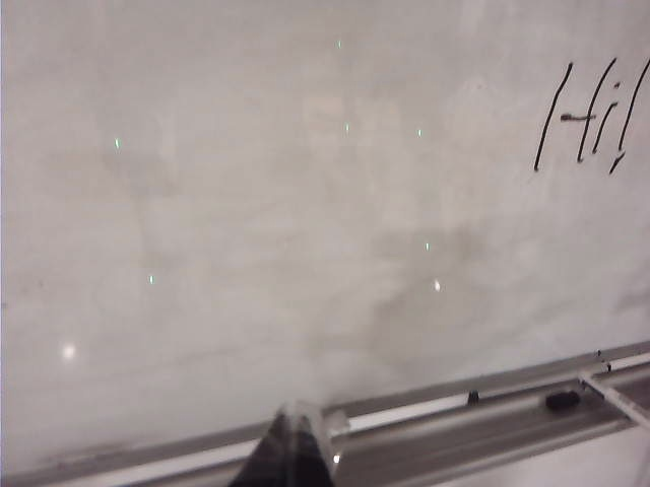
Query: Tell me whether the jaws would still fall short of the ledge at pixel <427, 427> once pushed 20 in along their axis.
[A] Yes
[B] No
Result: [B]
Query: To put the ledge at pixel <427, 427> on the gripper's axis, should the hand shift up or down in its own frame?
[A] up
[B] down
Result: [B]
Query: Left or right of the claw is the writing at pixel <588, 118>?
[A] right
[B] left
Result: [A]
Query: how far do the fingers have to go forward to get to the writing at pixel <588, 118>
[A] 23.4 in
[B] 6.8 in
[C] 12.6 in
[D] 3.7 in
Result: [C]
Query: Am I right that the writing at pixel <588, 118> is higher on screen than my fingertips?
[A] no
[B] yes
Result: [B]
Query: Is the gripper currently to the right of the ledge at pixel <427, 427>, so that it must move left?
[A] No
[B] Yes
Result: [A]
